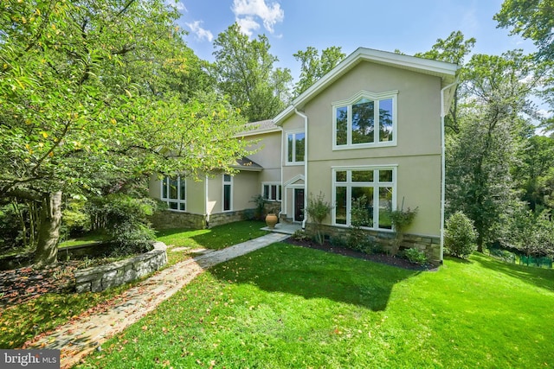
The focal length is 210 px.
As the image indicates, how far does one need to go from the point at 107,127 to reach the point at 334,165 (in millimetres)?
8073

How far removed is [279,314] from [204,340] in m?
1.45

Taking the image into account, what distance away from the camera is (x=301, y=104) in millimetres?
10344

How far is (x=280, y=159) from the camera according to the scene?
14.9 metres

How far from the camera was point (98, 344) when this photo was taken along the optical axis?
3.43 m

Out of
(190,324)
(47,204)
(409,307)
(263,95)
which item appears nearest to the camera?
(190,324)

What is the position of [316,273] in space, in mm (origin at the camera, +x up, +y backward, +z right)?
(-2620, -6297, 1157)

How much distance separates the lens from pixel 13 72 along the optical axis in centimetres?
244

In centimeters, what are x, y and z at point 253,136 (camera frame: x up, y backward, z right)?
(359, -1616, -179)

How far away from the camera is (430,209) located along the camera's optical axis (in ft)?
25.0

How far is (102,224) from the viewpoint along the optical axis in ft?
25.3

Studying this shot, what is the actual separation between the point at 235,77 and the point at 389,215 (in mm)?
25918

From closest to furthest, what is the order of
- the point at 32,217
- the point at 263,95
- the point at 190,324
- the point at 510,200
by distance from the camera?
the point at 190,324
the point at 32,217
the point at 510,200
the point at 263,95

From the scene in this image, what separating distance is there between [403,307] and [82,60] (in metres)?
7.63

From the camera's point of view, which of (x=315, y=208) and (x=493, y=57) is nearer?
(x=315, y=208)

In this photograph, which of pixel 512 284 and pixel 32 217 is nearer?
pixel 512 284

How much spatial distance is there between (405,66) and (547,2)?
1215cm

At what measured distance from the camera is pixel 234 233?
1093cm

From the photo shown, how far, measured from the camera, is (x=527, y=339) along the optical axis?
387 cm

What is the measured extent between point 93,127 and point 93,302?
393cm

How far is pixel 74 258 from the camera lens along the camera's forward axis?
7176 millimetres

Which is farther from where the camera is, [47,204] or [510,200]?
[510,200]

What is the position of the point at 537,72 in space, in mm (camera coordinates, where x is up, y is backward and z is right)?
(8418, -16031, 19523)
